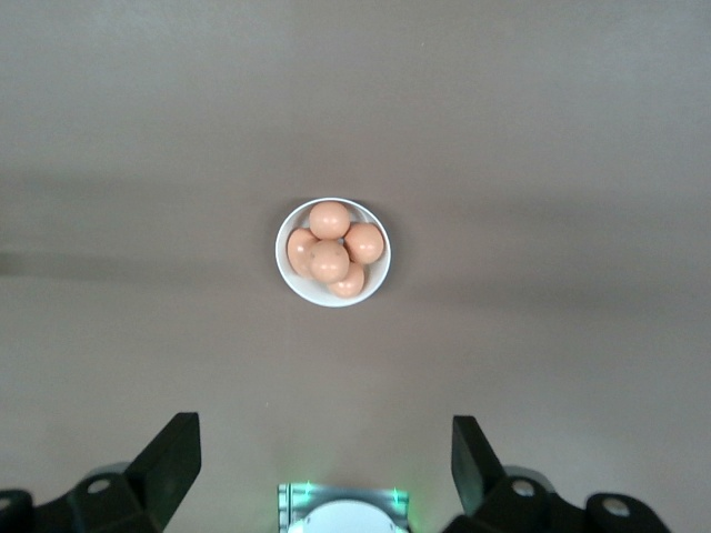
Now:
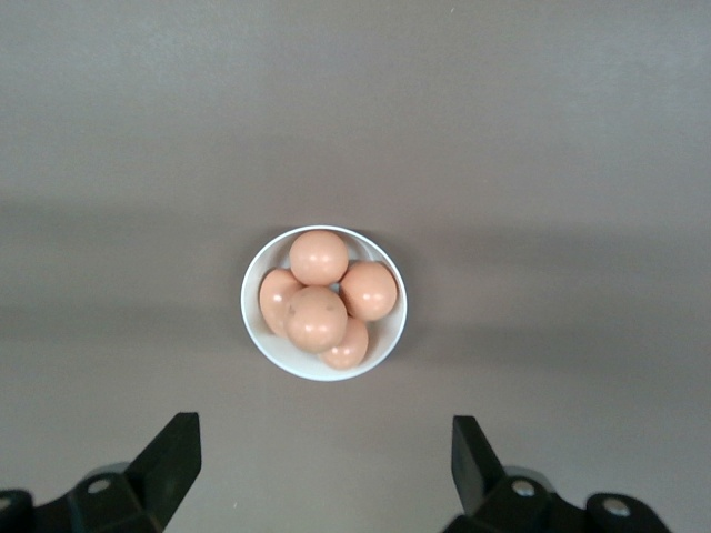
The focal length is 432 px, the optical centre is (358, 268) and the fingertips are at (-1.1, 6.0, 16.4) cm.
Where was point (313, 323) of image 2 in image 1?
[327, 263]
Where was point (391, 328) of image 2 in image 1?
[380, 269]
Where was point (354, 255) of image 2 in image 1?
[354, 219]
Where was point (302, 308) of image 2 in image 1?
[319, 253]
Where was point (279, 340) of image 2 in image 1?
[301, 278]
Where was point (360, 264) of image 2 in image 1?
[358, 225]
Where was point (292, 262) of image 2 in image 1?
[311, 223]
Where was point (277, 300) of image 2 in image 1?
[300, 250]
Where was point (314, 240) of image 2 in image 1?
[326, 208]
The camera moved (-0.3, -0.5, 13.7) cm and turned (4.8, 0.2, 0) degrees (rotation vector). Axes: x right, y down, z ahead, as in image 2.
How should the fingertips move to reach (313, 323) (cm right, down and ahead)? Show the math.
Match in image 1: (327, 263)
Lens distortion: small
Corrected for the turn = (327, 263) rotated by (-4.8, -0.2, 0) degrees = (325, 299)
Shift in y = 299 - 323 = -24 px
Pixels from centre = 299 - 268 = 31 px
Depth = (focal length × move down - pixels from centre × move ahead) / shift = (432 × (-0.5) - 31 × 13.7) / (-24) = (-216 - 424.7) / (-24) = -640.7 / (-24) = 26.7 cm
Right of the camera = (x - centre x) × depth / focal length = (313 - 358) × 26.7 / 432 = -2.8 cm
Down from the camera = (y - centre y) × depth / focal length = (323 - 268) × 26.7 / 432 = 3.4 cm
Offset = (right, down, depth) - fingertips = (-2.8, 3.4, 26.7) - (-1.1, 6.0, 16.4) = (-1.7, -2.6, 10.3) cm
Between the fingers? no
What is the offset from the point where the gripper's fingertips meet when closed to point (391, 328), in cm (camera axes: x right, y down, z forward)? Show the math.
Match in image 1: (380, 269)
Lens distortion: small
Corrected for the turn = (380, 269) rotated by (-4.8, -0.2, 0) degrees = (379, 305)
Shift in y = 305 - 328 = -23 px
Pixels from centre = 305 - 268 = 37 px
Depth = (focal length × move down - pixels from centre × move ahead) / shift = (432 × (-0.5) - 37 × 13.7) / (-23) = (-216 - 506.9) / (-23) = -722.9 / (-23) = 31.4 cm
Right of the camera = (x - centre x) × depth / focal length = (391 - 358) × 31.4 / 432 = 2.4 cm
Down from the camera = (y - centre y) × depth / focal length = (328 - 268) × 31.4 / 432 = 4.4 cm
Offset = (right, down, depth) - fingertips = (2.4, 4.4, 31.4) - (-1.1, 6.0, 16.4) = (3.5, -1.6, 15.0) cm
Between the fingers? no
